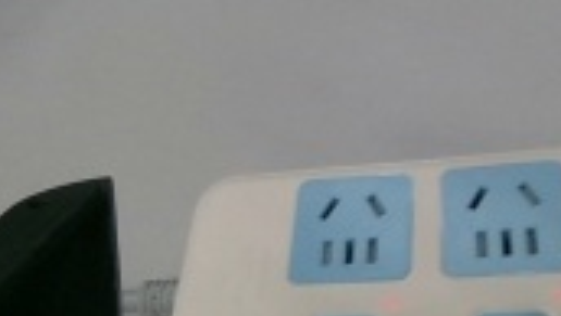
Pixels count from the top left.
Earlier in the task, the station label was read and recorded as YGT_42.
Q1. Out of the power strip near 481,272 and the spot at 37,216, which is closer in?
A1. The spot at 37,216

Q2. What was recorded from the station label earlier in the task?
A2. The station label was recorded as YGT_42.

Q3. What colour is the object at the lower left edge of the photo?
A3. Black, or very dark.

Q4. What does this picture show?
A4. A white power strip with blue socket panels lies on a plain grey surface, with a dark object at the lower left.

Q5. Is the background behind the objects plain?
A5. Yes, it's plain.

